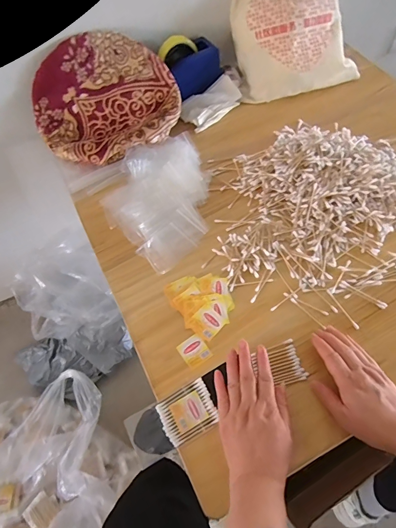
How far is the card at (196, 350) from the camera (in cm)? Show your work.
Edge pixels: (182, 358), (205, 343)
True size ≈ 4.2 cm
Size in pixels = √((205 − 182)² + (358 − 343)²) = 27 px
Focal length ≈ 350 px
Distance from the camera = focal length × true size ÷ size in pixels = 350 × 4.2 ÷ 27 = 54.4 cm
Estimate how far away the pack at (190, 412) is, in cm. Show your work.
Edge pixels: (162, 429), (211, 399)
True size ≈ 7.8 cm
Size in pixels = √((211 − 162)² + (429 − 399)²) = 57 px
Distance from the camera = focal length × true size ÷ size in pixels = 350 × 7.8 ÷ 57 = 47.9 cm
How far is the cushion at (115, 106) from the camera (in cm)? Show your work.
Edge pixels: (32, 97), (181, 97)
True size ≈ 29.2 cm
Size in pixels = 181 − 32 = 149 px
Distance from the camera = focal length × true size ÷ size in pixels = 350 × 29.2 ÷ 149 = 68.6 cm
